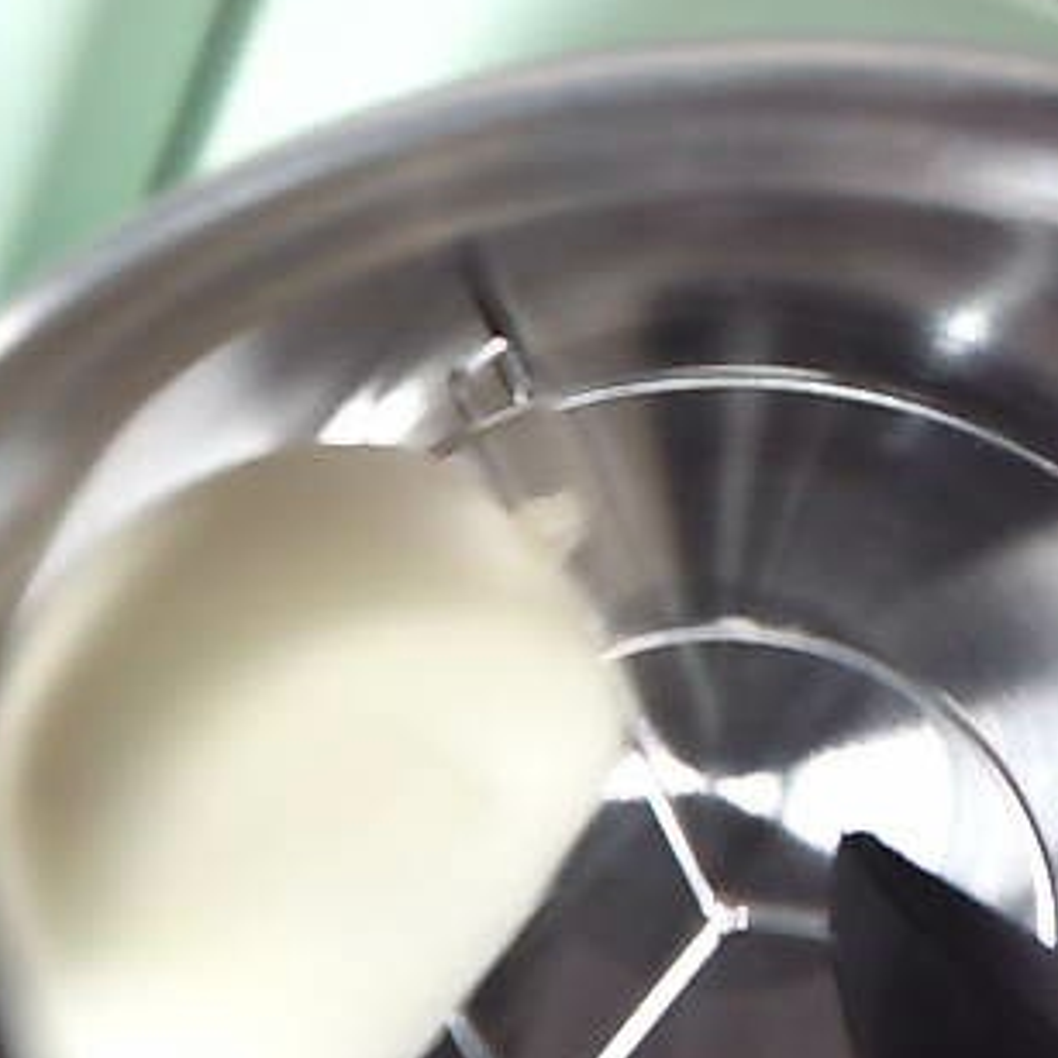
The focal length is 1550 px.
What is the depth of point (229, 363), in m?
0.144
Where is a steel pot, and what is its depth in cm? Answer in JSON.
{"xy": [963, 125], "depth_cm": 11.8}
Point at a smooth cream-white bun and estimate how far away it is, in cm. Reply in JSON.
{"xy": [273, 801], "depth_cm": 12.4}
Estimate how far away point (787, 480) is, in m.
0.180
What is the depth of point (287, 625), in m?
0.124
